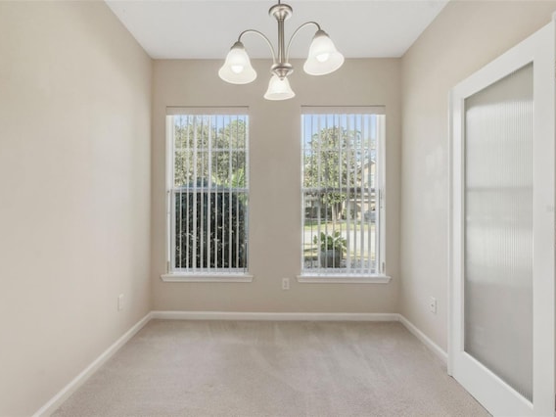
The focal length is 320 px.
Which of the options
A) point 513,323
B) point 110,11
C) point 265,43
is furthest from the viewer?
point 265,43

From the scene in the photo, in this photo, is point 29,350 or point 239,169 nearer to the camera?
point 29,350

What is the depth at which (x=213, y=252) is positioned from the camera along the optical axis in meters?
3.48

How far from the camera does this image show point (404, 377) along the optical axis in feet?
7.56

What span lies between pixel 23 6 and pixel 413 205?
10.5 feet

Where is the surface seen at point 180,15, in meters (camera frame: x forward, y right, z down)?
(2.61, -0.80, -1.59)

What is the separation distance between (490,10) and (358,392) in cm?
258

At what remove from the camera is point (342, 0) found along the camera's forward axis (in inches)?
97.8

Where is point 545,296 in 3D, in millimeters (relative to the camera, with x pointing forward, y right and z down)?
(1565, 1271, 416)

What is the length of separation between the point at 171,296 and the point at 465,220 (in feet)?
9.29

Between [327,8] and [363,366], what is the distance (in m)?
2.81

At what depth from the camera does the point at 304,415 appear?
1.87 meters

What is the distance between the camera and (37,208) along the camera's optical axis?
67.8 inches

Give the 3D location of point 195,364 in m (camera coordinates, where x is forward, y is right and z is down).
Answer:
(2.43, -0.63, 1.19)

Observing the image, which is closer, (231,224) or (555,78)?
(555,78)

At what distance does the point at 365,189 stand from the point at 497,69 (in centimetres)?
175

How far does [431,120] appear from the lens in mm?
2785

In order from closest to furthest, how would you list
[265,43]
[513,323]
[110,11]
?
[513,323] → [110,11] → [265,43]

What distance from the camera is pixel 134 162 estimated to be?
2987mm

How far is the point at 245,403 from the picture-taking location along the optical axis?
1966mm

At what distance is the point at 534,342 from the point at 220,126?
3.06 m

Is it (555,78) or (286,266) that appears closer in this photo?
(555,78)

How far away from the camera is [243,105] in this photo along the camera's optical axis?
3.41 m
